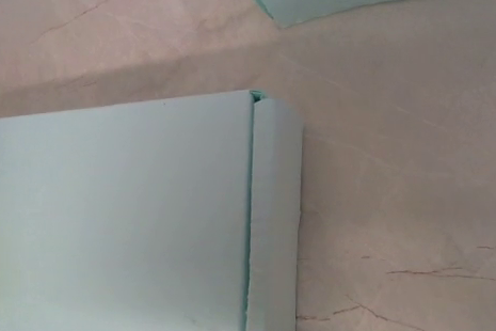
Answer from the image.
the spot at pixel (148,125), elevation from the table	4 centimeters
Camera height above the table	16 centimeters
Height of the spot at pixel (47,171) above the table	4 centimeters
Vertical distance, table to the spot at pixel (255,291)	4 centimeters
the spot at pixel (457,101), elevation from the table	0 centimeters
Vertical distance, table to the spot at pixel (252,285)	4 centimeters
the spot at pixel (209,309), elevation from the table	4 centimeters
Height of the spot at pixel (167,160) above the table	4 centimeters
